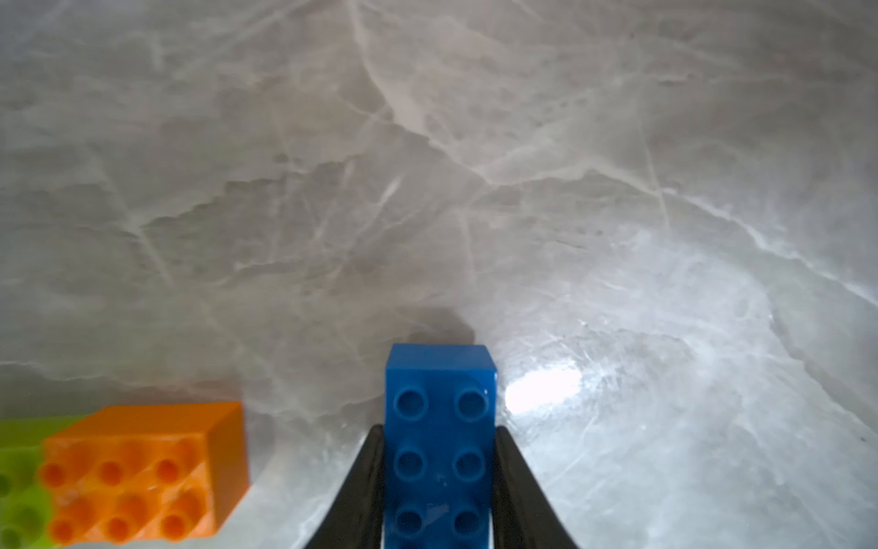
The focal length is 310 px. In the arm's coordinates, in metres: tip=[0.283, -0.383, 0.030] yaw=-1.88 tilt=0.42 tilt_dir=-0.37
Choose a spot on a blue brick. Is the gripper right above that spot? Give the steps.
Blue brick: pixel (439, 451)
Spot straight below the gripper: (437, 445)
Gap right in the picture ≈ 0.000 m
Gap up in the picture ≈ 0.004 m
Picture right, in the arm's axes = (cos(yaw), sin(yaw)) = (cos(-1.88), sin(-1.88)) = (-0.304, -0.953)
Picture up, in the arm's axes = (-sin(yaw), cos(yaw)) = (0.953, -0.304)
Move = gap right · picture right + gap up · picture up = 0.000 · (-0.304, -0.953) + 0.004 · (0.953, -0.304) = (0.004, -0.001) m
Target = tip + move = (0.283, -0.383) + (0.004, -0.001) = (0.287, -0.384) m
Distance to move = √(0.004² + (-0.001)²) = 0.004 m
Lined up (within 0.02 m)? 0.004 < 0.02, so yes
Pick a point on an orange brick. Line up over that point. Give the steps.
Orange brick: pixel (141, 470)
Spot straight below the gripper: (437, 445)
Gap right in the picture ≈ -0.089 m
Gap up in the picture ≈ -0.005 m
Picture right, in the arm's axes = (cos(yaw), sin(yaw)) = (cos(-1.88), sin(-1.88)) = (-0.304, -0.953)
Picture up, in the arm's axes = (-sin(yaw), cos(yaw)) = (0.953, -0.304)
Move = gap right · picture right + gap up · picture up = -0.089 · (-0.304, -0.953) + (-0.005) · (0.953, -0.304) = (0.022, 0.086) m
Target = tip + move = (0.283, -0.383) + (0.022, 0.086) = (0.305, -0.297) m
Distance to move = √(0.022² + 0.086²) = 0.089 m
Lined up before the move (within 0.02 m)? 0.089 ≥ 0.02, so no
